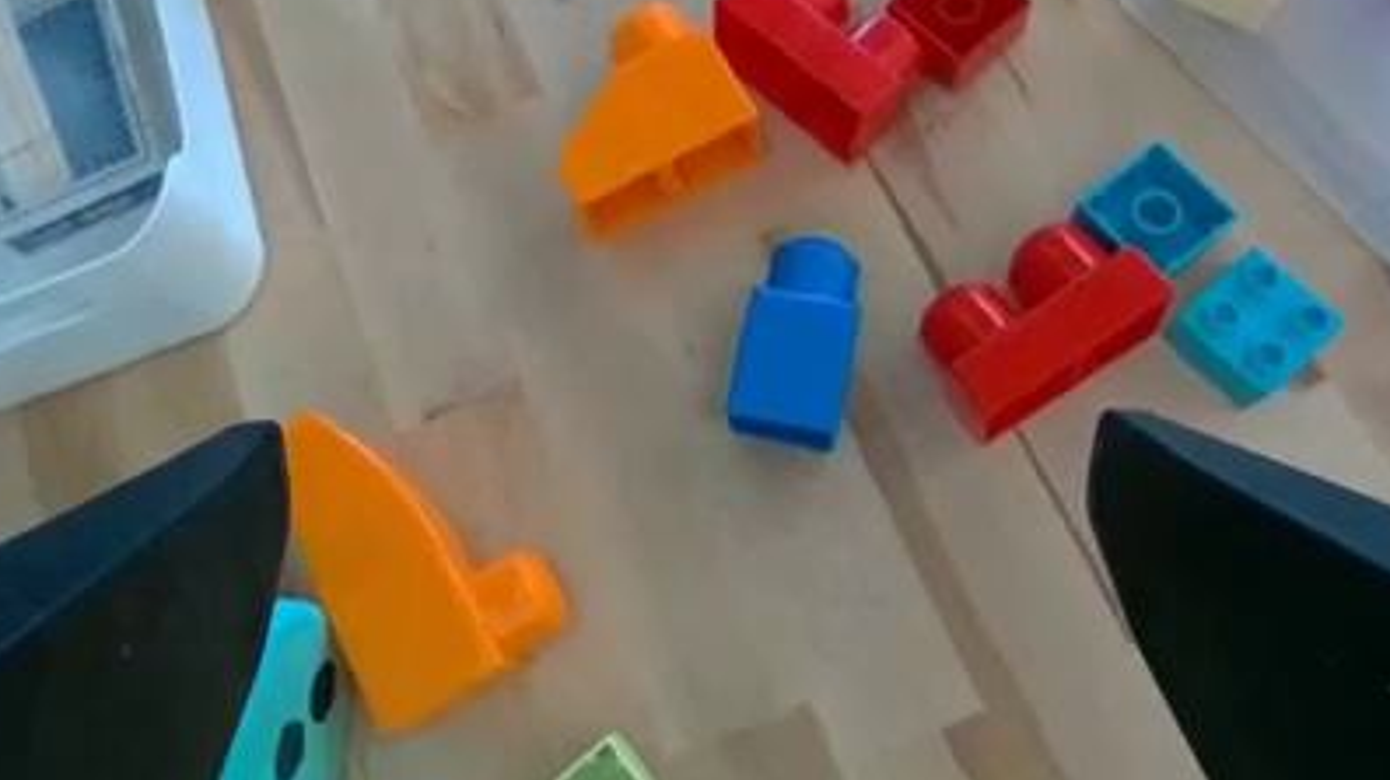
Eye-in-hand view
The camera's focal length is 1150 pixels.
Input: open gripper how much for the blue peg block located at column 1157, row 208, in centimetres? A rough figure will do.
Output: roughly 3 cm
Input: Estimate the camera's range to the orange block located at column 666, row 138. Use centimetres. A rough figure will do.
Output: 35 cm, roughly.
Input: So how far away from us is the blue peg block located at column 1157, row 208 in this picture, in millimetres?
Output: Depth: 336 mm.
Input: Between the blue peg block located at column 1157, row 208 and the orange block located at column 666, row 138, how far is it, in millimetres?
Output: roughly 147 mm
